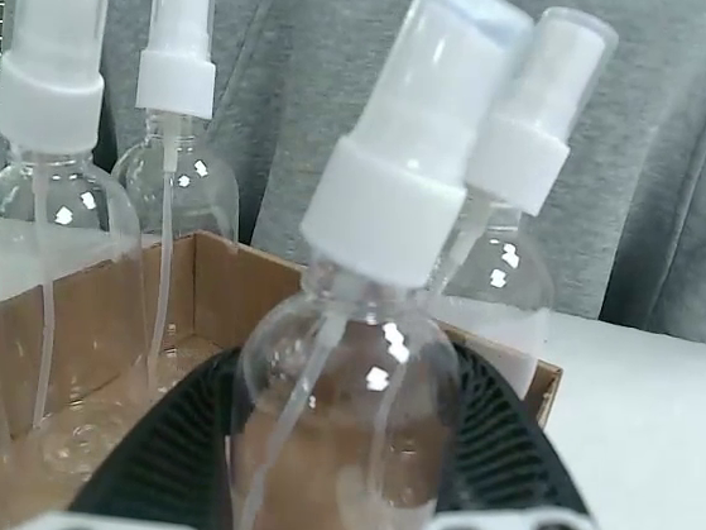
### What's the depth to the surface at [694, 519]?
19.0 cm

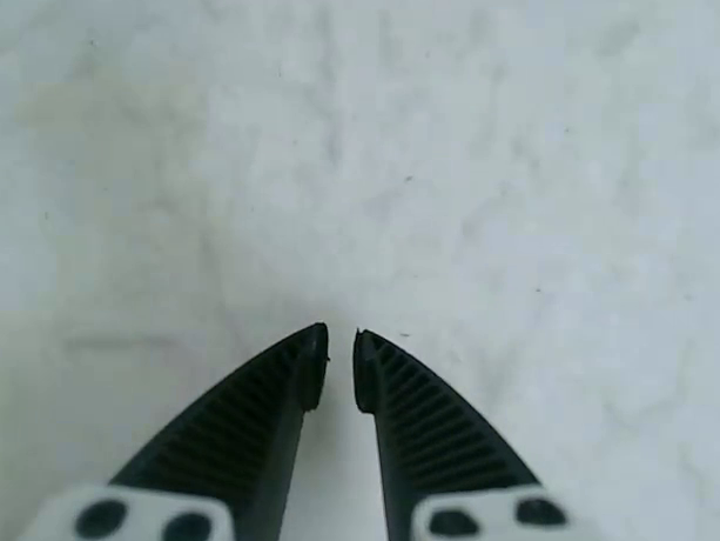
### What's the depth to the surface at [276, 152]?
16.9 cm

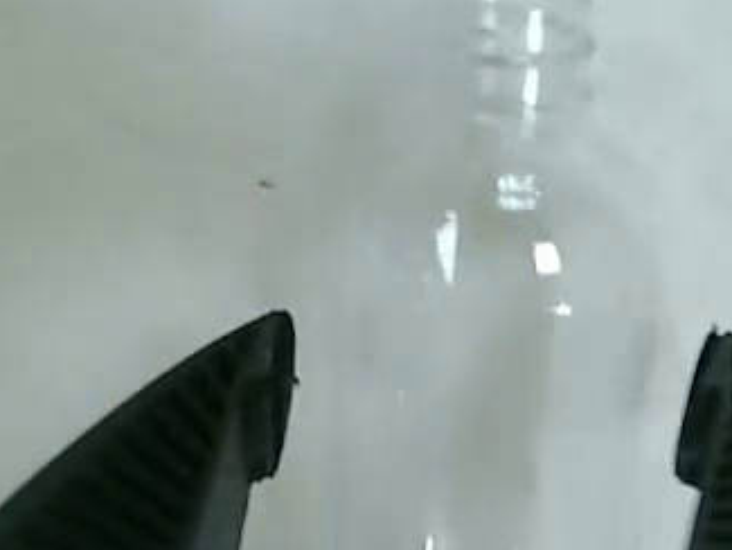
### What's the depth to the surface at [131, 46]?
14.2 cm

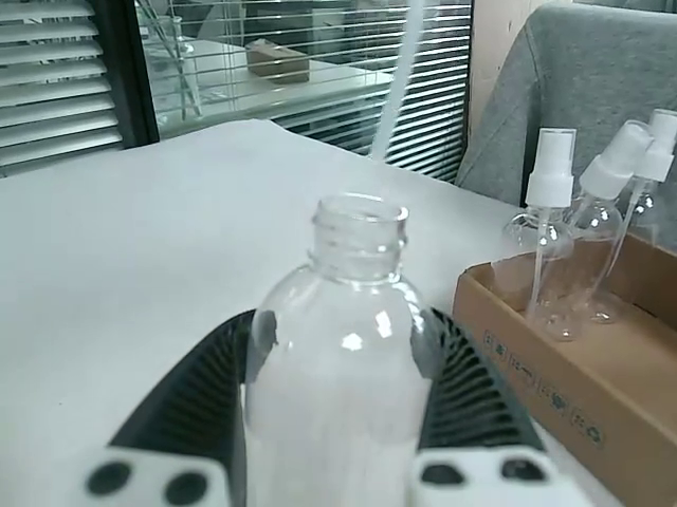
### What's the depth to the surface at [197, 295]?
36.0 cm

